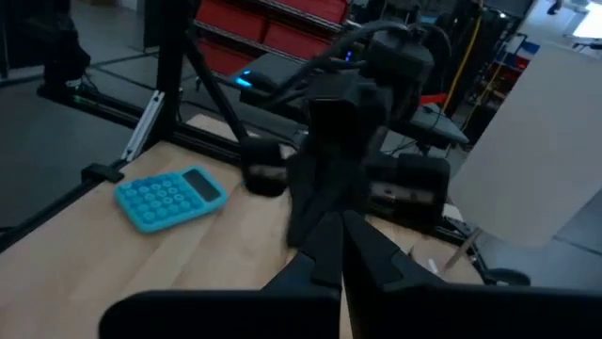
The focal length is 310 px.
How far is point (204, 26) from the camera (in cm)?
247.3
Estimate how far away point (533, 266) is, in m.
2.353
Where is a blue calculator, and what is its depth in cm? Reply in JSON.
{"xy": [162, 201], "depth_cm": 47.8}
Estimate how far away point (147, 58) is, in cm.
336.3
